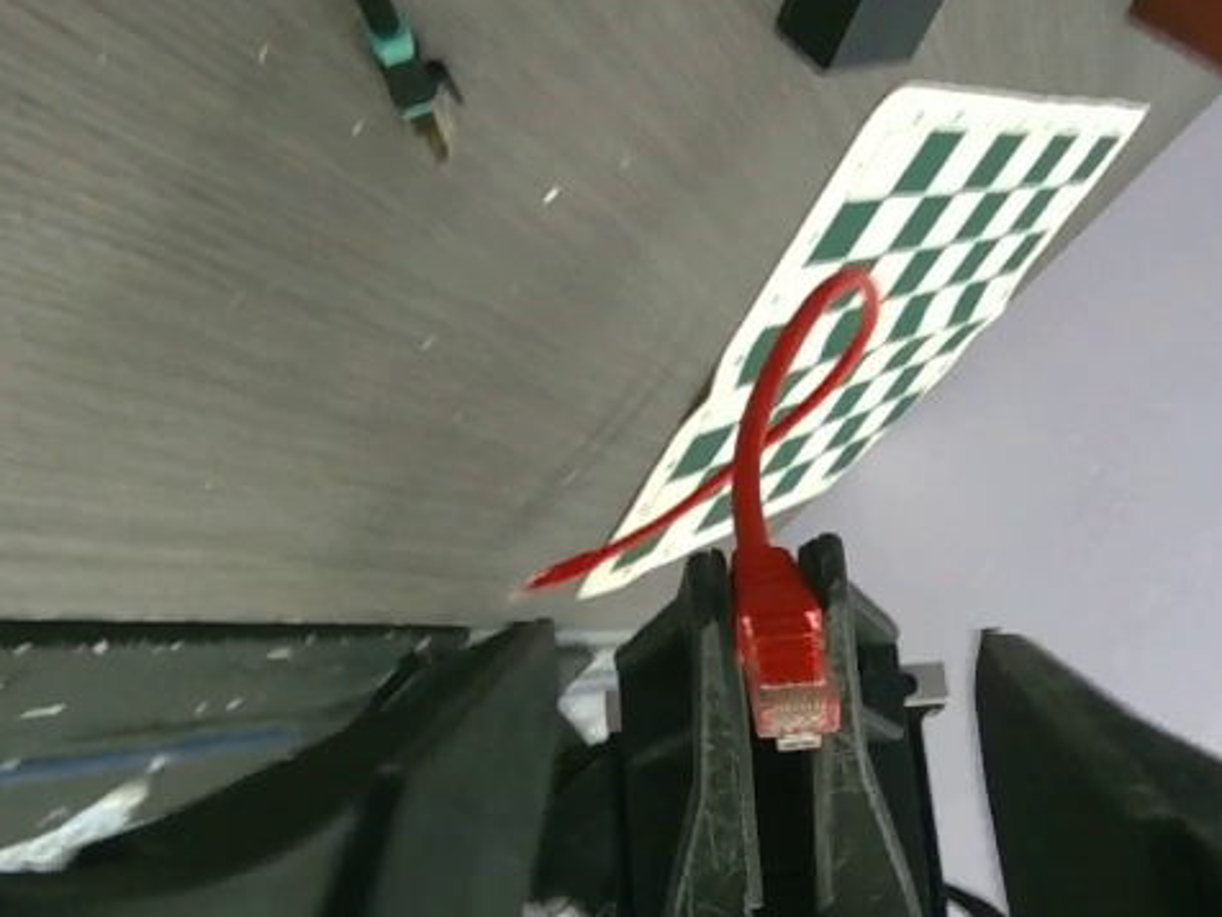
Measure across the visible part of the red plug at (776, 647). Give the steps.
Physical span ≈ 1.3 cm
Edges: (739, 655), (822, 638)
Apparent span = sqrt((822 - 739)^2 + (655 - 638)^2) = 85 px
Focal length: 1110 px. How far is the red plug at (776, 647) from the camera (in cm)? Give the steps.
Distance from the camera = focal length * physical span / apparent span = 1110 * 1.3 / 85 = 17.0 cm
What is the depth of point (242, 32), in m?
0.229
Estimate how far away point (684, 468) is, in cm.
60.2
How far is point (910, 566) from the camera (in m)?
0.863
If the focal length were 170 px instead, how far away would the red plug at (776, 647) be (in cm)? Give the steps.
Distance from the camera = focal length * physical span / apparent span = 170 * 1.3 / 85 = 2.6 cm
